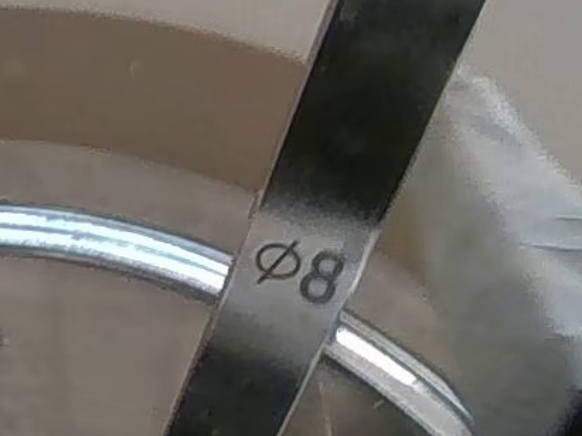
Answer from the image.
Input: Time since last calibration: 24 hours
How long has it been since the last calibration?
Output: It has been 24 hours since the last calibration.
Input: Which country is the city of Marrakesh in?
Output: Marrakesh is in Morocco.
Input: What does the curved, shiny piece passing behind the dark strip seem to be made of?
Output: Shiny metal
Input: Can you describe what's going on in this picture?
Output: A dark, flat strip with a marking on it runs diagonally across a close-up view. Behind it, a shiny curved rod or rim arcs across a brownish background, and something pale and translucent sits on the right.
Input: Estimate how far from the lens the surface at x=108, y=306 is. Tell me briefly.
Output: Somewhere near 14.3 centimetres.
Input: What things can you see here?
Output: I can see a dark flat strip marked "Ø8", a shiny curved rod or rim, and a pale translucent material on the right, against a brownish background.
